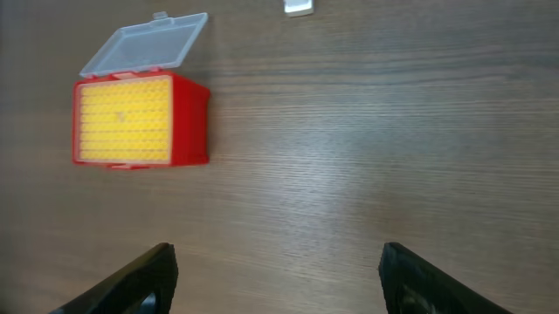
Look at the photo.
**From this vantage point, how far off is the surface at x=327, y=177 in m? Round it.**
around 0.26 m

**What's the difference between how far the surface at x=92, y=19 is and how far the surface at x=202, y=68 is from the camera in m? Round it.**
around 0.06 m

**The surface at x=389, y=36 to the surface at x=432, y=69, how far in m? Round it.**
around 0.05 m

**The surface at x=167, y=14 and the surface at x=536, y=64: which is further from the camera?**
the surface at x=167, y=14

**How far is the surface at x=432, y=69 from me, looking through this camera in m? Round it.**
around 0.23 m

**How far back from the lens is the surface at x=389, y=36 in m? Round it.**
around 0.25 m

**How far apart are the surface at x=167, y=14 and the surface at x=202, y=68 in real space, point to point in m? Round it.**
around 0.08 m

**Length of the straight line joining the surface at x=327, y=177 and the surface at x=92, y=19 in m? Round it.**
around 0.36 m

